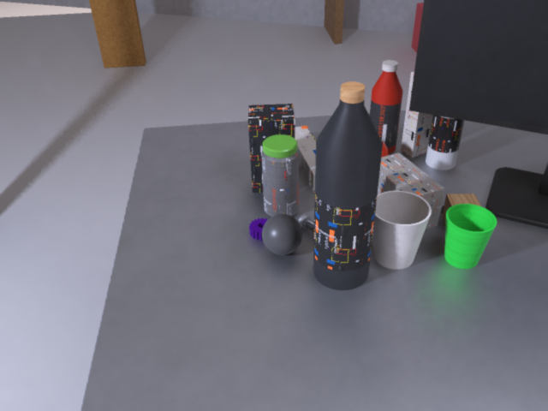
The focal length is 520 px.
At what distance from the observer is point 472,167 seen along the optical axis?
1.068 meters

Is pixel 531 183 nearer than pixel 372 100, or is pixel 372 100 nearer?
pixel 531 183

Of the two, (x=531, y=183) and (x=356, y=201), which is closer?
(x=356, y=201)

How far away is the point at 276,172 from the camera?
0.881 metres

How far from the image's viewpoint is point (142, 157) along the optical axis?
1134mm

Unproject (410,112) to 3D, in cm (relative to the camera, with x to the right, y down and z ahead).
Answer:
(27.8, -18.9, 106.3)

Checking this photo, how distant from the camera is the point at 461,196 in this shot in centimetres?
90.2

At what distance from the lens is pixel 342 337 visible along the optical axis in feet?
2.370

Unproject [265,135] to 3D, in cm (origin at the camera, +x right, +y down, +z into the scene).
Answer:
(-1.6, -12.6, 94.1)

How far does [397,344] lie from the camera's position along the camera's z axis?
710mm

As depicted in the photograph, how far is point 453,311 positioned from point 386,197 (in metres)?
0.200

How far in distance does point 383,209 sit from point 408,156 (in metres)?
0.311

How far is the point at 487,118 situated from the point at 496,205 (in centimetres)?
15.6

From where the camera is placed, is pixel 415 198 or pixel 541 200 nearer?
pixel 415 198

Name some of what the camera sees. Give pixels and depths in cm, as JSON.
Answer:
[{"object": "cup", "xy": [464, 241], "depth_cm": 78.7}, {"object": "bottle", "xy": [346, 193], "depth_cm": 69.0}, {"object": "jar", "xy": [280, 175], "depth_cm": 88.3}]

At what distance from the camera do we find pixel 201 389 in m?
0.662

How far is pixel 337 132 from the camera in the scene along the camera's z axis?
66.1 cm

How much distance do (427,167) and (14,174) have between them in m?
2.274
